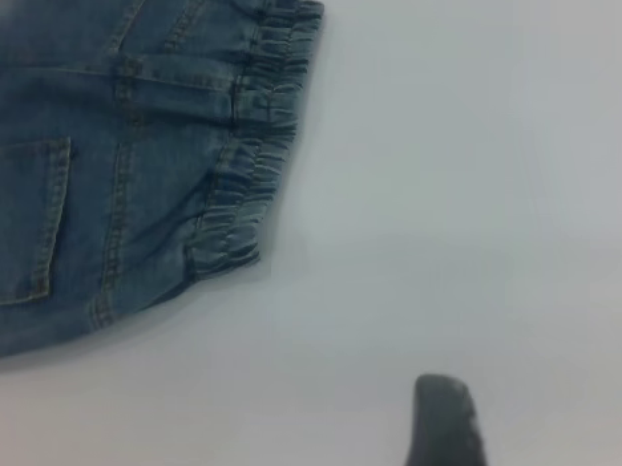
**Question:** Depth comparison between pixel (x=303, y=462) and pixel (x=348, y=33): which is farther?
**Answer:** That's pixel (x=348, y=33).

**Question:** Is the separation between pixel (x=600, y=275) and the camera under 20 centimetres?
**Answer:** No.

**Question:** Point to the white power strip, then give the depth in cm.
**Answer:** I don't see a white power strip.

